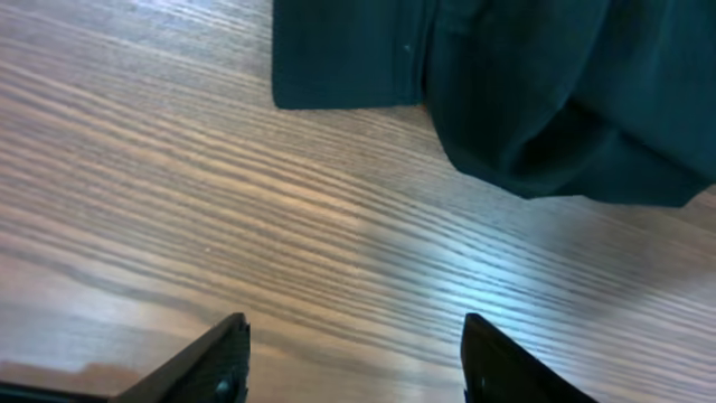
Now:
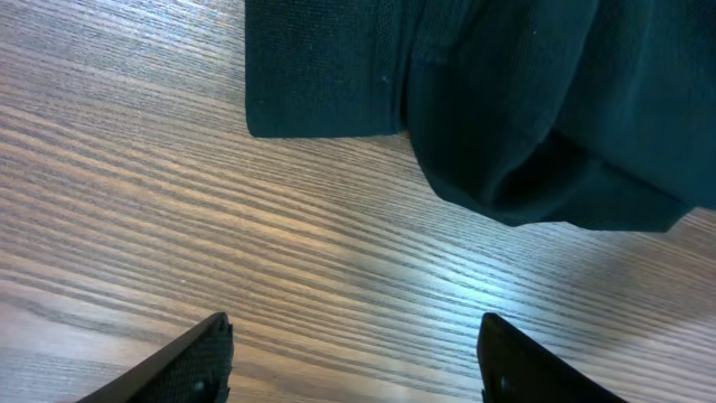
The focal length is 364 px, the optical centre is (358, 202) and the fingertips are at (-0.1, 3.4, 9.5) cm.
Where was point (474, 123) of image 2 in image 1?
[493, 96]
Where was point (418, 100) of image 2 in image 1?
[438, 72]
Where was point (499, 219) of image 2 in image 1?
[514, 191]
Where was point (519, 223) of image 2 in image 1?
[534, 195]
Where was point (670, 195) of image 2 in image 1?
[687, 169]
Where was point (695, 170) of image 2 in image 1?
[714, 145]
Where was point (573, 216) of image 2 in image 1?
[589, 189]
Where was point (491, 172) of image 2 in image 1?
[509, 141]
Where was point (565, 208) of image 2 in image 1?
[581, 179]
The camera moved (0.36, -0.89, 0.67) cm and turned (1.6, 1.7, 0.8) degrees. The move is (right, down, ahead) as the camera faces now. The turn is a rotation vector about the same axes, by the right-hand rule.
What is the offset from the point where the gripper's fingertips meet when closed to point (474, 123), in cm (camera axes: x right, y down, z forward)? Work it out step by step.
In image 1: (493, 96)
Lens distortion: small
Corrected for the turn = (493, 96) rotated by (-1.6, -1.7, -0.8) degrees = (478, 106)
Parallax in y = 106 - 123 = -17 px
Pixels from centre = 106 - 202 = -96 px
Depth = (focal length * move down - pixels from centre * move ahead) / parallax = (364 * (-0.89) - (-96) * 0.67) / (-17) = (-323.96 - (-64.32)) / (-17) = -259.64 / (-17) = 15.3 cm
Right of the camera = (x - centre x) * depth / focal length = (474 - 358) * 15.3 / 364 = 4.9 cm
Down from the camera = (y - centre y) * depth / focal length = (123 - 202) * 15.3 / 364 = -3.3 cm
Offset = (right, down, depth) - fingertips = (4.9, -3.3, 15.3) - (-0.1, 3.4, 9.5) = (5.0, -6.7, 5.8) cm
Between the fingers? no
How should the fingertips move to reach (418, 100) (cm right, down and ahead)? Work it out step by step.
In image 1: (438, 72)
Lens distortion: small
Corrected for the turn = (438, 72) rotated by (-1.6, -1.7, -0.8) degrees = (424, 83)
Parallax in y = 83 - 100 = -17 px
Pixels from centre = 83 - 202 = -119 px
Depth = (focal length * move down - pixels from centre * move ahead) / parallax = (364 * (-0.89) - (-119) * 0.67) / (-17) = (-323.96 - (-79.73)) / (-17) = -244.23 / (-17) = 14.4 cm
Right of the camera = (x - centre x) * depth / focal length = (418 - 358) * 14.4 / 364 = 2.4 cm
Down from the camera = (y - centre y) * depth / focal length = (100 - 202) * 14.4 / 364 = -4.0 cm
Offset = (right, down, depth) - fingertips = (2.4, -4.0, 14.4) - (-0.1, 3.4, 9.5) = (2.5, -7.4, 4.9) cm
Between the fingers? no
